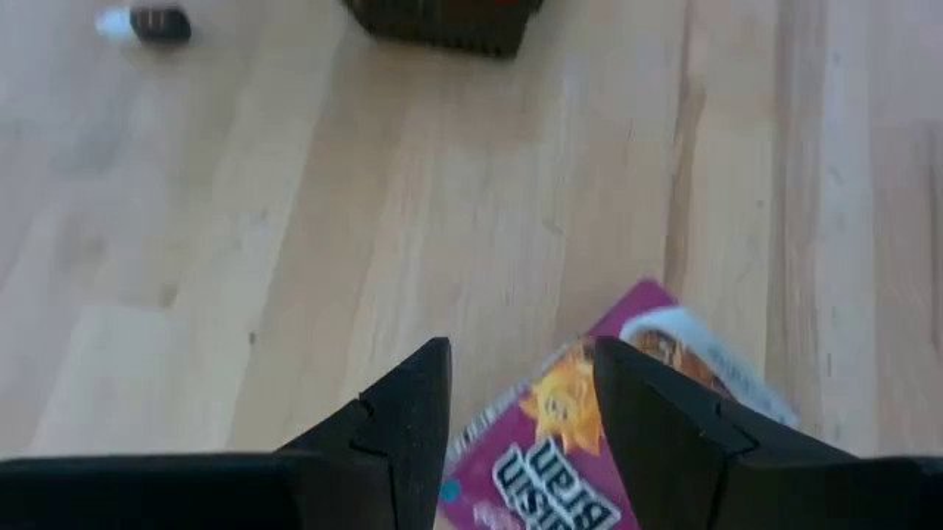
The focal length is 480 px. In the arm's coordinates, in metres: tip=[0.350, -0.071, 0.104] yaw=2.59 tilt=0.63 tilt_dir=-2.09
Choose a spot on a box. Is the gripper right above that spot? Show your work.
Box: at (566, 414)
Going straight down, the gripper lands at: (504, 380)
Error right in the image ≈ 0.021 m
Error up in the image ≈ -0.014 m
Image right, in the arm's axes = (cos(yaw), sin(yaw)) = (cos(2.59), sin(2.59)) = (-0.852, 0.524)
Image up, in the arm's axes = (-sin(yaw), cos(yaw)) = (-0.524, -0.852)
Move = error right × image right + error up × image up = 0.021 × (-0.852, 0.524) + (-0.014) × (-0.524, -0.852) = (-0.011, 0.023) m
Target = tip + move = (0.350, -0.071) + (-0.011, 0.023) = (0.339, -0.048) m
Distance to move = √((-0.011)² + 0.023²) = 0.025 m
Lined up (within 0.02 m)? 0.025 ≥ 0.02, so no
